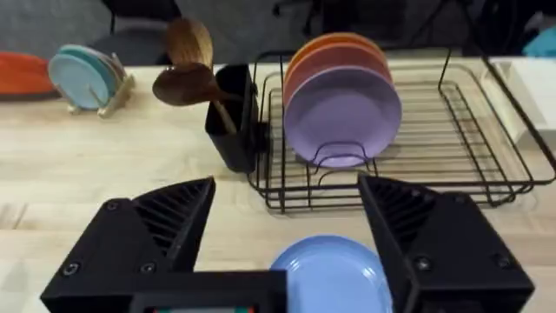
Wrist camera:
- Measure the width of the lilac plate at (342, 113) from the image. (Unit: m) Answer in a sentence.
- Width-wise, the lilac plate at (342, 113) comes in at 0.174 meters.
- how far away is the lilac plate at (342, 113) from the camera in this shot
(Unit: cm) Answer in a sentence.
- From the lens, the lilac plate at (342, 113) is about 49.3 centimeters away.
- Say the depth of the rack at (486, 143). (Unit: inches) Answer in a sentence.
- The range from the camera to the rack at (486, 143) is 21.1 inches.
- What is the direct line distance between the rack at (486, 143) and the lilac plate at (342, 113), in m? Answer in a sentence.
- The Euclidean distance from the rack at (486, 143) to the lilac plate at (342, 113) measures 0.259 meters.
